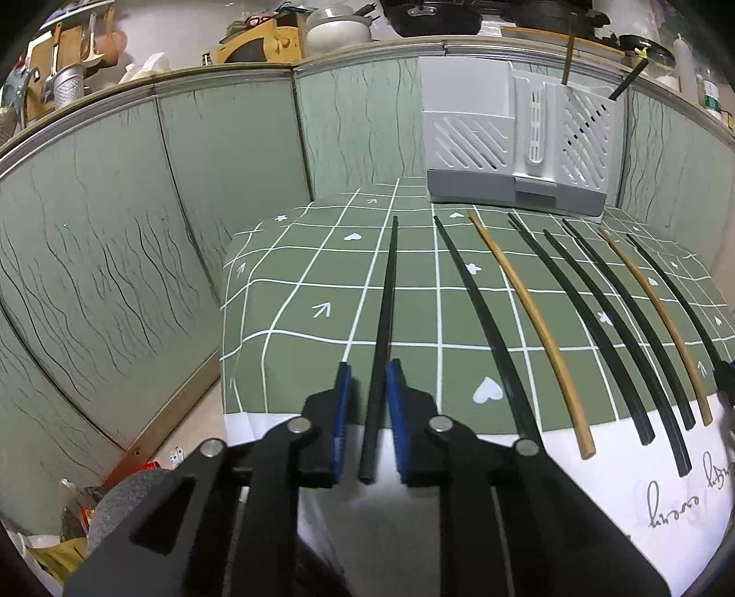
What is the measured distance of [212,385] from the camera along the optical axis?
2.226 feet

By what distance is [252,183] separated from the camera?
0.653 metres

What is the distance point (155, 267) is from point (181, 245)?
0.078 meters

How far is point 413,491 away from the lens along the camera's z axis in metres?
0.088

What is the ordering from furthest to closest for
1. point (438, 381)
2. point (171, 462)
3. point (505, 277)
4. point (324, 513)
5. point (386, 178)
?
point (386, 178) → point (171, 462) → point (505, 277) → point (438, 381) → point (324, 513)

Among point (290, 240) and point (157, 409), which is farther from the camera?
point (157, 409)

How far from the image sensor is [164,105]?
35.2cm

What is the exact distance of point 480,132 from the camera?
0.815ft

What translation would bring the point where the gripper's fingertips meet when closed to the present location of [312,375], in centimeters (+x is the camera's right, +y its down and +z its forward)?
(-2.7, 0.1, 0.6)

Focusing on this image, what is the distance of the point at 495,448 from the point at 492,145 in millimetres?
303

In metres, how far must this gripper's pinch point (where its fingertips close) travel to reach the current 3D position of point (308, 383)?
0.029

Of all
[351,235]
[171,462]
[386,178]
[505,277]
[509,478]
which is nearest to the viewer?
[509,478]

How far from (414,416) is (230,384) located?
0.509ft

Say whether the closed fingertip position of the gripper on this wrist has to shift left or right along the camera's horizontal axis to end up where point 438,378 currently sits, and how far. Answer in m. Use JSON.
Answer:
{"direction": "right", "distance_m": 0.035}

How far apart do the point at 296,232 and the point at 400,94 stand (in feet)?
1.845

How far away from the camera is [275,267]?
0.714 ft

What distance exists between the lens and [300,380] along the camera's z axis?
0.134m

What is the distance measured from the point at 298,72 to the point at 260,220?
47.7cm

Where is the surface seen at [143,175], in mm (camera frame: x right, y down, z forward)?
(-440, -254, 378)

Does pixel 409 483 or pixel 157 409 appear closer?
pixel 409 483

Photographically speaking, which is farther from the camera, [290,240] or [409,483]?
[290,240]

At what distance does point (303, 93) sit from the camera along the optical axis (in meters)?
0.649

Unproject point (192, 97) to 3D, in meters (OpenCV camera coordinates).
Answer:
(-0.383, -0.455, 0.401)

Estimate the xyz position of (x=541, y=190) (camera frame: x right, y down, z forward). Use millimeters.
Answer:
(199, -130, 259)

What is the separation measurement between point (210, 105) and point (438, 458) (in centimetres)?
73.6

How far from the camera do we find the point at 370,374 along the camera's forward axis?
134 mm

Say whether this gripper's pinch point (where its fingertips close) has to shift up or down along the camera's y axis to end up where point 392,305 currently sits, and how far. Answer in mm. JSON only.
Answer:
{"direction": "up", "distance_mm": 34}
